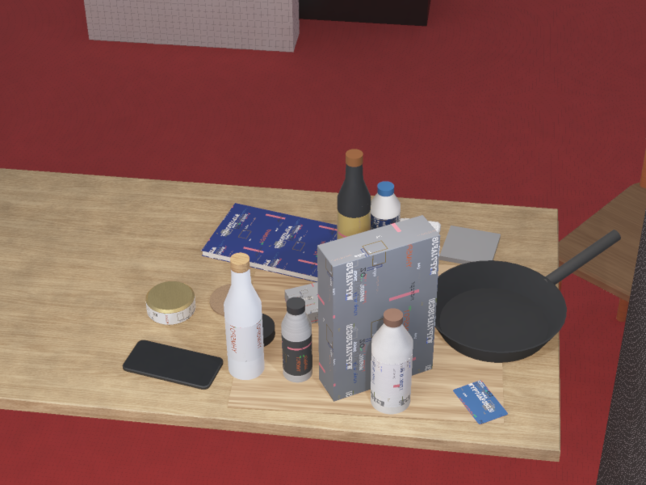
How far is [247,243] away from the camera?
2387 mm

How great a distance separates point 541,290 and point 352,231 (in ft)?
1.138

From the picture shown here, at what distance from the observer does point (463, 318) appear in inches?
87.80

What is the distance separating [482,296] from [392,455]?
1.056 metres

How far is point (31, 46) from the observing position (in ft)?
15.999

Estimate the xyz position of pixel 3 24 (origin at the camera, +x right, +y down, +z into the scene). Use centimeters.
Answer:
(-123.9, -84.5, 501.3)

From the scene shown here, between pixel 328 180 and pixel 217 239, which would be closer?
pixel 217 239

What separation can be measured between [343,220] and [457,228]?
25.5 centimetres

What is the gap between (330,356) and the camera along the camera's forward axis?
2.032 metres

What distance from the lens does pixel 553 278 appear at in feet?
7.384

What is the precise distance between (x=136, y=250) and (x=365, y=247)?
2.014 feet

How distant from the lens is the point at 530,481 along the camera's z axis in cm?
316.2

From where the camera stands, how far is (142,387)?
211.4 centimetres

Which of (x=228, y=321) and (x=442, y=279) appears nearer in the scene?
(x=228, y=321)

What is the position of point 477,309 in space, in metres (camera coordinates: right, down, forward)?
(0.269, 0.117, 2.248)

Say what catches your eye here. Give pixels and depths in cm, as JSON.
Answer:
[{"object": "card", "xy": [480, 402], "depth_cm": 207.6}, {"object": "tile", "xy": [469, 245], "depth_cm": 238.2}]

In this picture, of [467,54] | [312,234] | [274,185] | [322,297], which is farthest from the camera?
[467,54]

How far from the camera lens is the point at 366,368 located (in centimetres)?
206.7
